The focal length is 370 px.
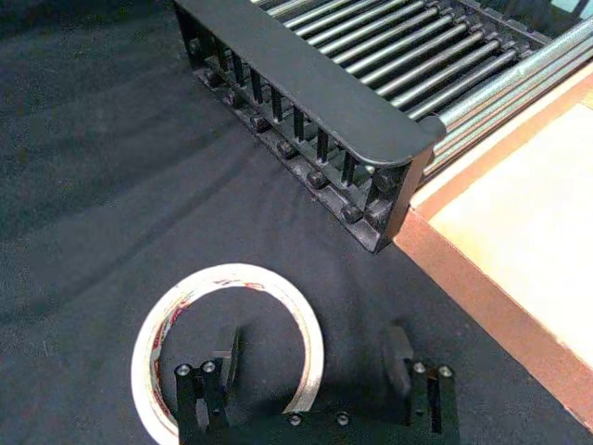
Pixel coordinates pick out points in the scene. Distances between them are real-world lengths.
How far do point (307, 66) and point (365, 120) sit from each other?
1.68 inches

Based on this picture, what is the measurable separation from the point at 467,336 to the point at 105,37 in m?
0.382

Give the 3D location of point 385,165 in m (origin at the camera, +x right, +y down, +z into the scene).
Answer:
(0.032, -0.023, 0.135)

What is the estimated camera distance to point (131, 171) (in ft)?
0.816

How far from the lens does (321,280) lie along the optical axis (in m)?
0.204

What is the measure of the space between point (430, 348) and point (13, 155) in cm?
30.4

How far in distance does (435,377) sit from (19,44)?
42.5 centimetres

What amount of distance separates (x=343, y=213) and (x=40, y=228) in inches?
7.42

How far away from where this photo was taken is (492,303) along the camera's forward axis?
6.76 inches

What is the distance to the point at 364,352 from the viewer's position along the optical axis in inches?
7.23

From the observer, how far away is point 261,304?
198mm

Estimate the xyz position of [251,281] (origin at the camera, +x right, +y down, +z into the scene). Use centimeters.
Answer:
(-2.6, 2.9, 19.9)

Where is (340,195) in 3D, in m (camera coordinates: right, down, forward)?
(0.026, -0.020, 0.227)

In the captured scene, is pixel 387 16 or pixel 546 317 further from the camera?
pixel 387 16

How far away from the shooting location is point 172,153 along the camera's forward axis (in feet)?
0.842

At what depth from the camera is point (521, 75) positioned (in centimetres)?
17.5

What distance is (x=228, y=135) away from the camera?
264 millimetres

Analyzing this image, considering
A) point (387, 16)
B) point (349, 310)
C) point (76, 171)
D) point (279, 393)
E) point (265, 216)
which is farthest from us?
point (387, 16)

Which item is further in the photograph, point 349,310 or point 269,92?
point 269,92

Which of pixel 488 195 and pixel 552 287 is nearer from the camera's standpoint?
pixel 552 287

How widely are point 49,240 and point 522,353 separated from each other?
0.270 meters

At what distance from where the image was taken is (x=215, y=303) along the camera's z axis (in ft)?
0.651

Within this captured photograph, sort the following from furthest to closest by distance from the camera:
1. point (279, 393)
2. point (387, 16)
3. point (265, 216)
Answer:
point (387, 16)
point (265, 216)
point (279, 393)
